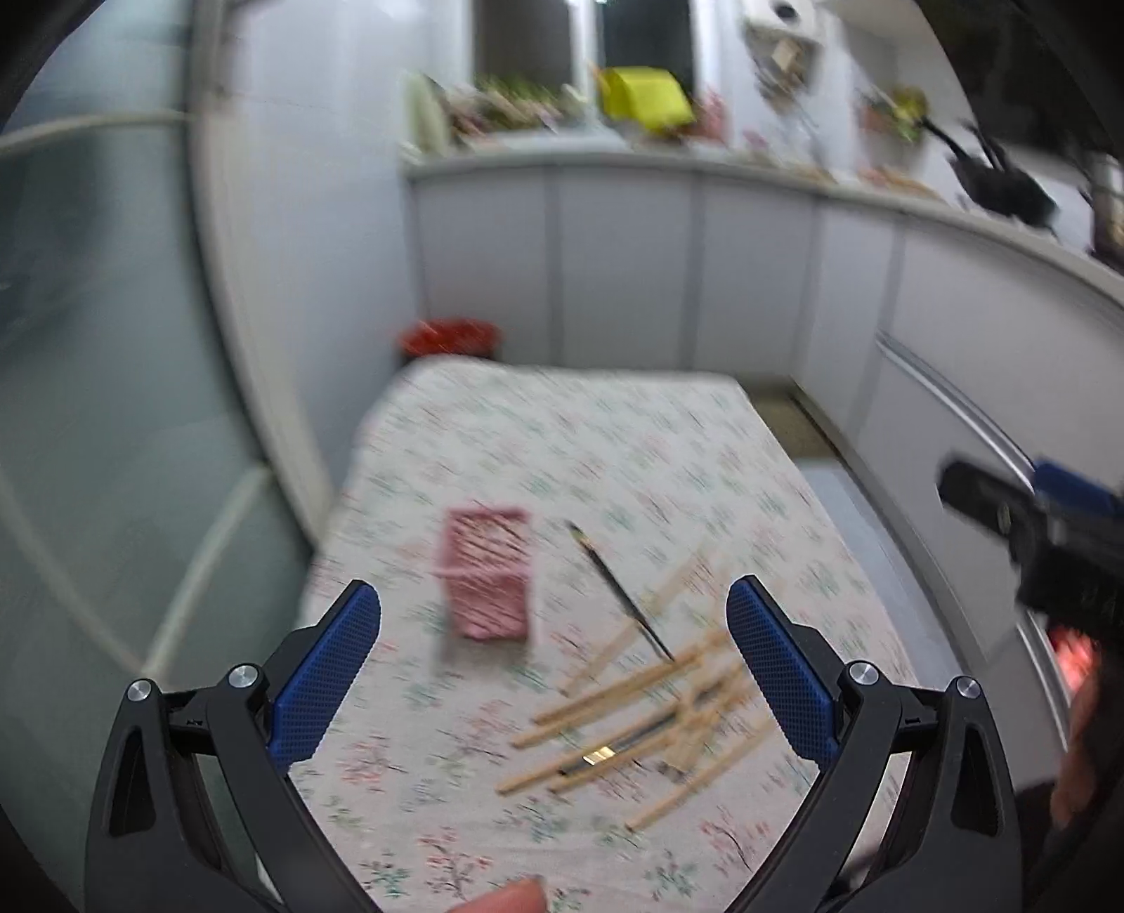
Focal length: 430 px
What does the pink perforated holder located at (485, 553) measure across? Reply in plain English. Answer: 71 mm wide.
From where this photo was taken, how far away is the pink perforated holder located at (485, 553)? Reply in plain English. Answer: Estimated at 390 mm.
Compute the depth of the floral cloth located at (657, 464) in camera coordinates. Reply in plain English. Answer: Maybe 565 mm.
